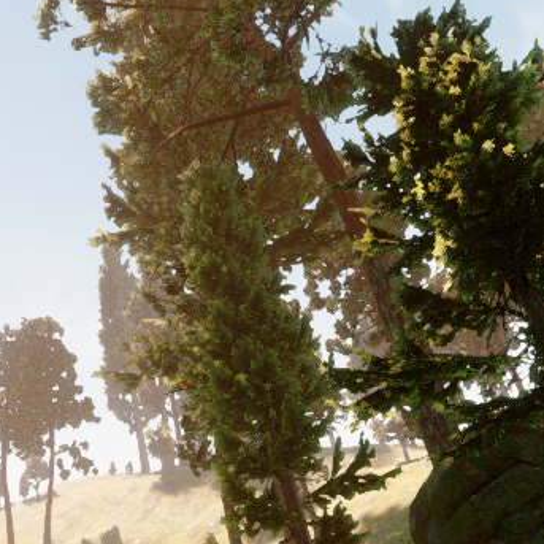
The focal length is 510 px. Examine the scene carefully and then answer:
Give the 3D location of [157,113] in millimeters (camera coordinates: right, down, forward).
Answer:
(-8052, -10612, 35768)

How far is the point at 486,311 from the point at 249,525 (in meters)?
11.9

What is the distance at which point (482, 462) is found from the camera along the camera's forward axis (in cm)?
1890

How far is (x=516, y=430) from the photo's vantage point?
19.0 m

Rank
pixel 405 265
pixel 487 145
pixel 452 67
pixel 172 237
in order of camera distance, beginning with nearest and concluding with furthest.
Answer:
pixel 487 145 < pixel 452 67 < pixel 405 265 < pixel 172 237

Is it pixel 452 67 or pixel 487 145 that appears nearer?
pixel 487 145

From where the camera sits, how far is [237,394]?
64.9 ft

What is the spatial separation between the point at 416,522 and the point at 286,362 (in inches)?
329

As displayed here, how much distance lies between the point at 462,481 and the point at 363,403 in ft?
33.0

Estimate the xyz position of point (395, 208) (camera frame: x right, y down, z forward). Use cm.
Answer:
(379, -187, 1742)

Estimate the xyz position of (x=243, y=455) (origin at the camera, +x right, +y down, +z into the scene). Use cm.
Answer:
(-109, 682, 1800)

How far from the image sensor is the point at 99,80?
118 feet

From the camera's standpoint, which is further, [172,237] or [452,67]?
[172,237]

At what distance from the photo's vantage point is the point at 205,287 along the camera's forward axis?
77.3 feet

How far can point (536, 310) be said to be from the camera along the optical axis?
12959 millimetres

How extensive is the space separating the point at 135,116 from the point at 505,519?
1295 inches

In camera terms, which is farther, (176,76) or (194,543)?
(194,543)

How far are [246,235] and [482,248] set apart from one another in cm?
1440

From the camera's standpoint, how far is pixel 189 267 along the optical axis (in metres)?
24.5

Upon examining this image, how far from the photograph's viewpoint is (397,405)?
13.6 metres

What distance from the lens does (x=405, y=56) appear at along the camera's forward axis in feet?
56.6

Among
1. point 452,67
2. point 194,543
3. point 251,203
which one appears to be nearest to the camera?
point 452,67

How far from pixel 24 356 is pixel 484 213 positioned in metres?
70.9
